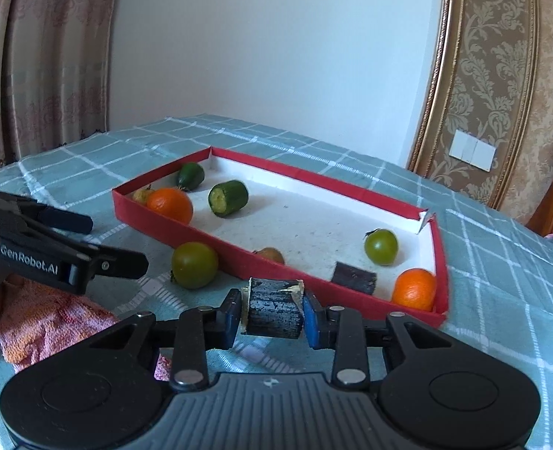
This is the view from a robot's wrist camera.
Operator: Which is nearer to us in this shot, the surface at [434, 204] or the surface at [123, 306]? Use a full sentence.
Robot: The nearer to the camera, of the surface at [434, 204] and the surface at [123, 306], is the surface at [123, 306].
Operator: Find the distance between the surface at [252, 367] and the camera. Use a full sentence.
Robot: The estimated depth of the surface at [252, 367] from the camera is 0.151 metres.
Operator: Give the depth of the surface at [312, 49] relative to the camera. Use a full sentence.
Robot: The z-distance from the camera to the surface at [312, 49] is 0.771 metres.
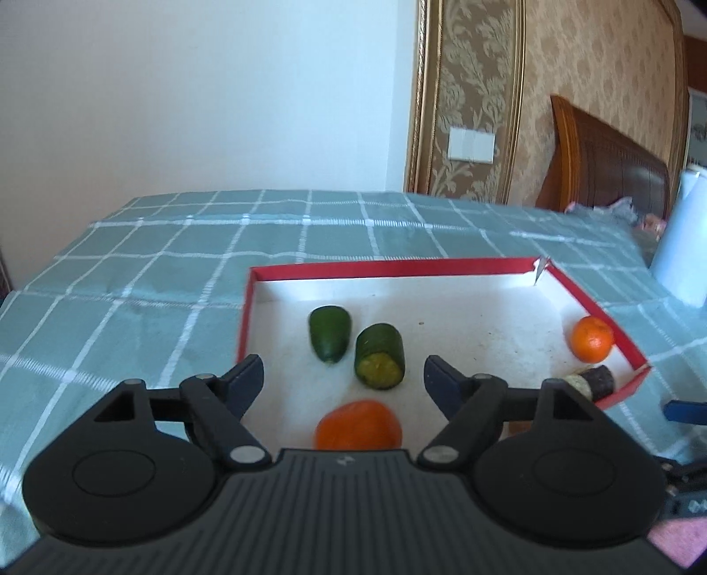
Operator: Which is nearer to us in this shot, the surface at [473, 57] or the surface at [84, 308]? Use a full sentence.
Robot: The nearer to the camera, of the surface at [473, 57] and the surface at [84, 308], is the surface at [84, 308].
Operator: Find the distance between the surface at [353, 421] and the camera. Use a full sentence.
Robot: The estimated depth of the surface at [353, 421] from the camera is 0.143 metres.
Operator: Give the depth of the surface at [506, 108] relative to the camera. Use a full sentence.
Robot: The z-distance from the camera to the surface at [506, 108] is 0.823 metres.
